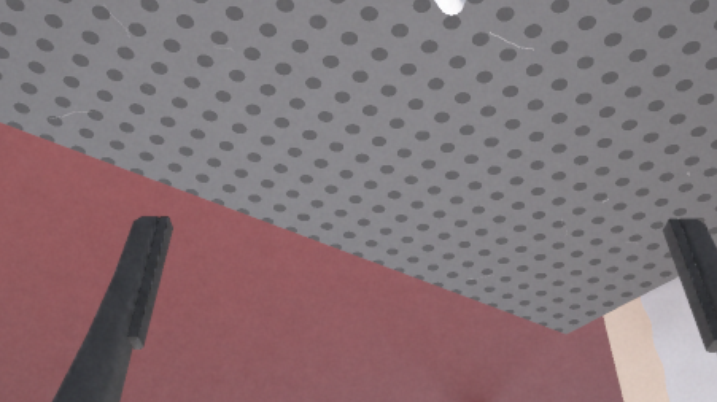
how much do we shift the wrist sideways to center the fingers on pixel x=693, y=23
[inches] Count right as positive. 7.1
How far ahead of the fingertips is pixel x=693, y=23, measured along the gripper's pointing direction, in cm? 23.8
